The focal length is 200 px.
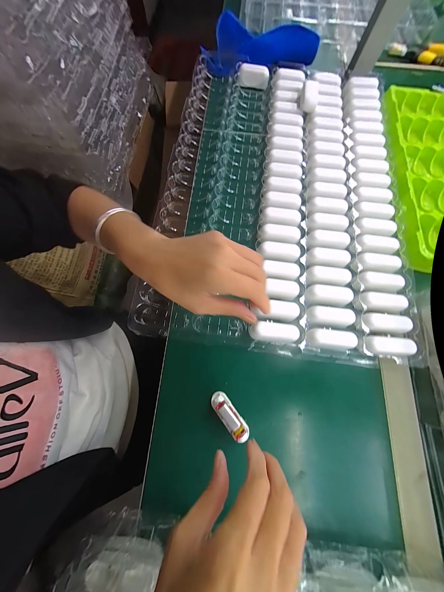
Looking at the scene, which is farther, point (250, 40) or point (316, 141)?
point (250, 40)

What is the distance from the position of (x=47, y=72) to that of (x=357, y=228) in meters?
0.71

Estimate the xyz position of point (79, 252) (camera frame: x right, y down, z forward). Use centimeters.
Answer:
(-50.9, -15.7, 72.0)

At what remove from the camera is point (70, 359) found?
0.27 meters

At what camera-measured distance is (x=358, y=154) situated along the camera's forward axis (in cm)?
35.4

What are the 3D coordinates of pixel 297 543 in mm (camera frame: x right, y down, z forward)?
(52, 171, 139)

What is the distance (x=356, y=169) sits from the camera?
0.35 metres

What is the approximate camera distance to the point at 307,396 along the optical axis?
44.3 centimetres

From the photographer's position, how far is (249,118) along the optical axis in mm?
407

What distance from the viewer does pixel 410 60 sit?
1.535 feet

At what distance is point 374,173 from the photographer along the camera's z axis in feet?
1.13

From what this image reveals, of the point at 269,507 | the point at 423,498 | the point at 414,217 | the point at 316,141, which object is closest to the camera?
the point at 269,507

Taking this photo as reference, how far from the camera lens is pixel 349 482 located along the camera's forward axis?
1.092ft

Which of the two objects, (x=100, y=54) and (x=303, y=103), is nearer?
(x=303, y=103)

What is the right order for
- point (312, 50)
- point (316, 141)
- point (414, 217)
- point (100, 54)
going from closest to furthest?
point (414, 217) → point (316, 141) → point (312, 50) → point (100, 54)

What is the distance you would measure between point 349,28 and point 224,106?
377mm

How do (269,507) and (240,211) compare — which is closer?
(269,507)

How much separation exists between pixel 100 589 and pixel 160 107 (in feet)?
5.29

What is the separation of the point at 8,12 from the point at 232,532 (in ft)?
2.53

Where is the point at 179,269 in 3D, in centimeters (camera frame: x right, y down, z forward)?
(-3.7, -2.3, 17.4)

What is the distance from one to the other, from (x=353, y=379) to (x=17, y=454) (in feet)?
1.82

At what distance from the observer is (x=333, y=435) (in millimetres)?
397

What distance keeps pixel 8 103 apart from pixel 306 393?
0.97 metres
